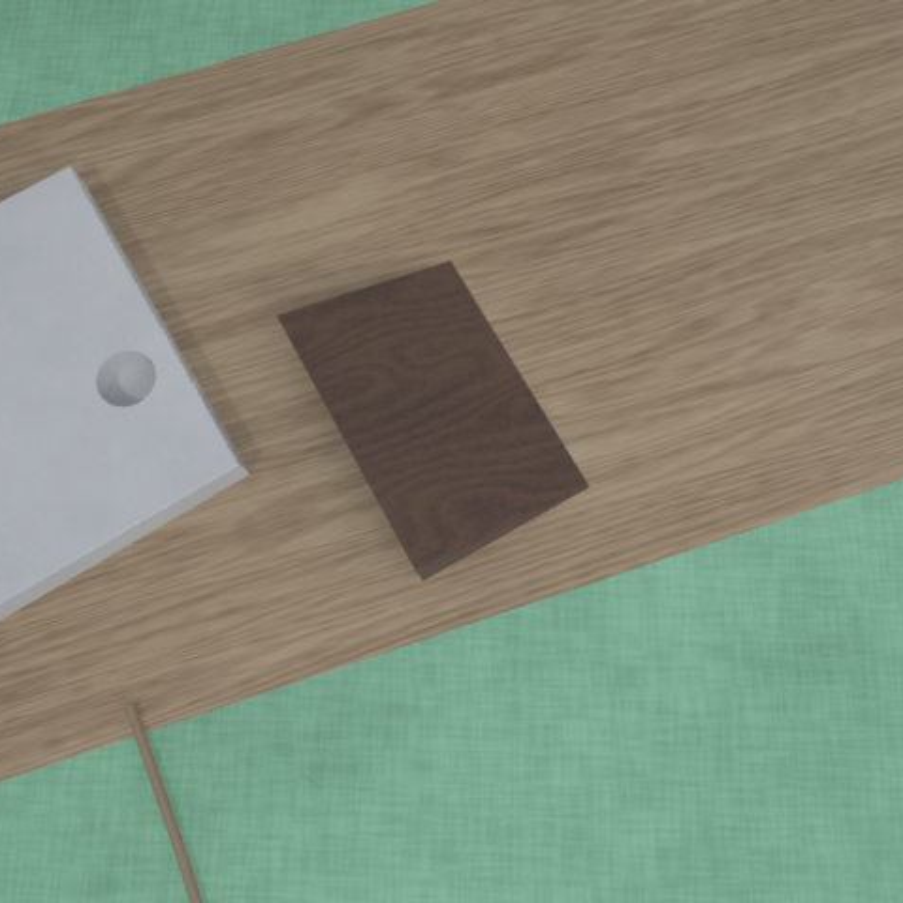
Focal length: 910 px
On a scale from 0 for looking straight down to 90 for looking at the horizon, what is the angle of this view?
16 degrees

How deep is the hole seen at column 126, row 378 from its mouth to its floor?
10 mm

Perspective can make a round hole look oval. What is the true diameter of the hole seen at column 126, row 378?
20 mm

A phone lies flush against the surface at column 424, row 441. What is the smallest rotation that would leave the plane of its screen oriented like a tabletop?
20 degrees

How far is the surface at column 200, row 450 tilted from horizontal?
0 degrees

